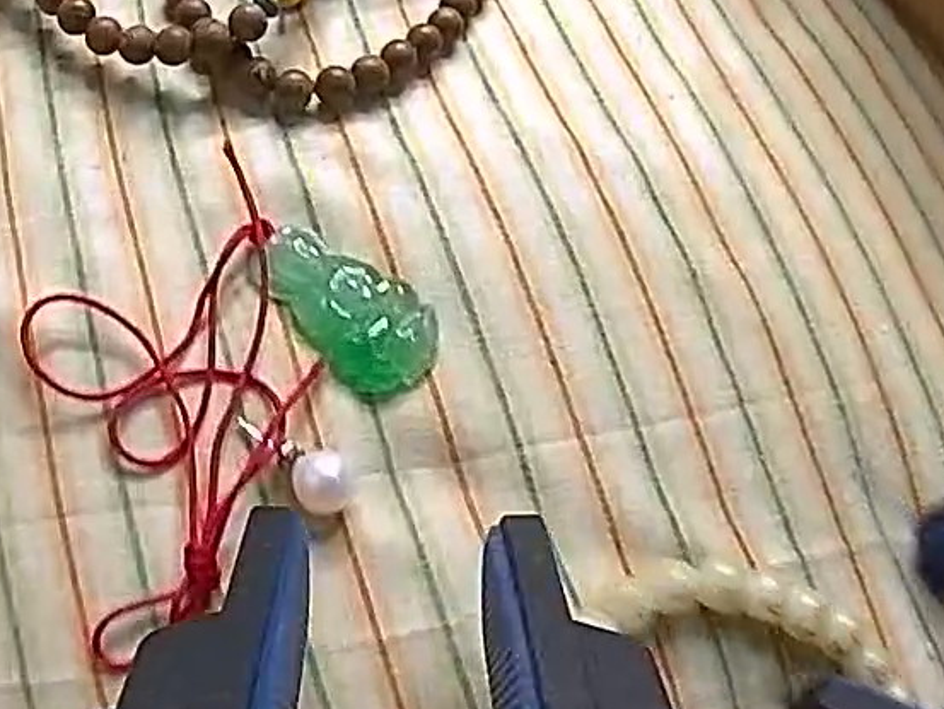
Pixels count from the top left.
For the red-corded green pendant seen at (357, 310), is its width over 0.04 metres?
No
what length is the red-corded green pendant seen at (357, 310)
Measure in metres. Reply in plain English.
The maximum extent of the red-corded green pendant seen at (357, 310) is roughly 0.03 metres.
Looking at this photo, what's the depth of the red-corded green pendant seen at (357, 310), in metres? Reply in plain English.
Looking through the camera, the red-corded green pendant seen at (357, 310) is about 0.16 metres away.
